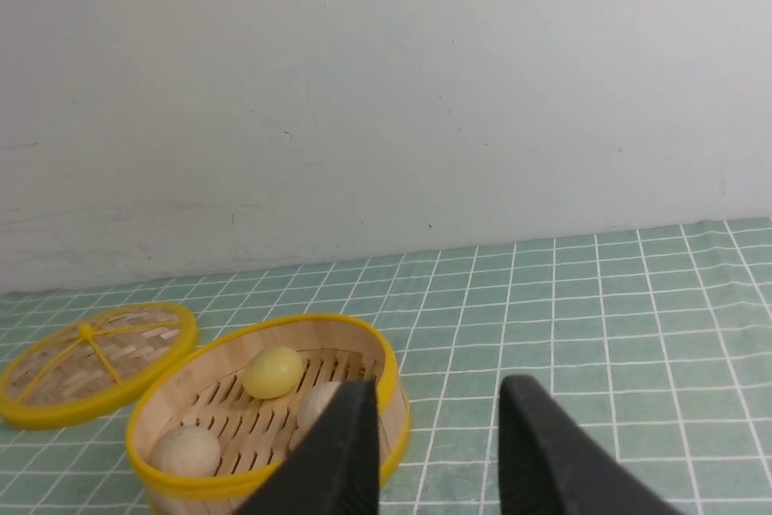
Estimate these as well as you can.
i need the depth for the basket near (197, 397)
65.7 cm.

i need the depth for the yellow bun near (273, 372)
61.2 cm.

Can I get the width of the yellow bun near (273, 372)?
5.5 cm.

